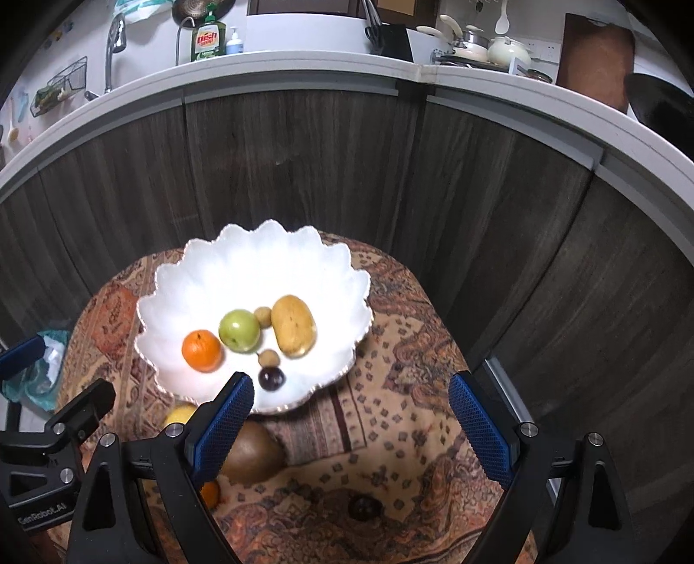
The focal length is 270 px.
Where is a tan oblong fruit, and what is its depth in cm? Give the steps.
Pixel: (292, 320)
Opposite edges: (274, 331), (313, 320)
Apparent span = √((313 - 274)² + (331 - 320)²) = 41 px
Physical span ≈ 4.6 cm
Distance = focal length · physical span / apparent span = 270 · 4.6 / 41 = 30.3 cm
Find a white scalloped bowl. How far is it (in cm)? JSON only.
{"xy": [244, 269], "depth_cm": 36.9}
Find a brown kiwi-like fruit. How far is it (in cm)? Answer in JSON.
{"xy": [256, 457], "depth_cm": 18.5}
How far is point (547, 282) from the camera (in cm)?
26.3
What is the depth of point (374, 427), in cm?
25.1
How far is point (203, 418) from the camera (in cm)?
7.3
